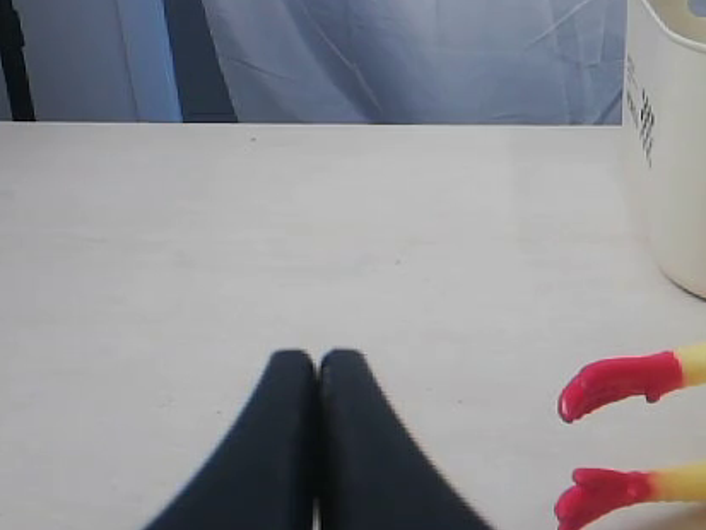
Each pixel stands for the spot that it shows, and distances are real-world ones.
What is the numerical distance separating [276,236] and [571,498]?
0.284m

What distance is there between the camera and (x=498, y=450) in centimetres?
39.1

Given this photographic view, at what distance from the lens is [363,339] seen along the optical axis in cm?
46.0

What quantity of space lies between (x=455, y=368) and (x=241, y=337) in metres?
0.117

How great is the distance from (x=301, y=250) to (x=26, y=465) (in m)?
0.213

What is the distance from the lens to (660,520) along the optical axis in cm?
35.6

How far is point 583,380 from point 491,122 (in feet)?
2.002

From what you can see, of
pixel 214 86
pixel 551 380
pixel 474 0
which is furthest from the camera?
pixel 214 86

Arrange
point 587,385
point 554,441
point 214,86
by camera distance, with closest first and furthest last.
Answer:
point 587,385 < point 554,441 < point 214,86

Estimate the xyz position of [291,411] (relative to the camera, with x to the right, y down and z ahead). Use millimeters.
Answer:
(-7, 17, 98)

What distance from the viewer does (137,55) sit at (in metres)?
1.118

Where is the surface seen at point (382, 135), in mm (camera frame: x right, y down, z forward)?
(24, -105, 681)

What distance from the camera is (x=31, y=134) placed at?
0.718 metres

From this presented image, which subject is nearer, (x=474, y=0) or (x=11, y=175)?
(x=11, y=175)

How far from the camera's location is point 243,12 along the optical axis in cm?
93.5

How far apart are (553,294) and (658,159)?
94 millimetres

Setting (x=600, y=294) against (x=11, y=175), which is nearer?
(x=600, y=294)

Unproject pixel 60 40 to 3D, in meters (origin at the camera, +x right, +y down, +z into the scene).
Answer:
(-0.405, -0.311, 1.130)

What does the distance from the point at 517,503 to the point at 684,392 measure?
110 millimetres

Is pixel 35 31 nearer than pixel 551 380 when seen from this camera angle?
No

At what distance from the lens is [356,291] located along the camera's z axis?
499mm

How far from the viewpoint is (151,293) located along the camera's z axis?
50.5 centimetres

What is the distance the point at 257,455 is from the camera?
8.8 centimetres
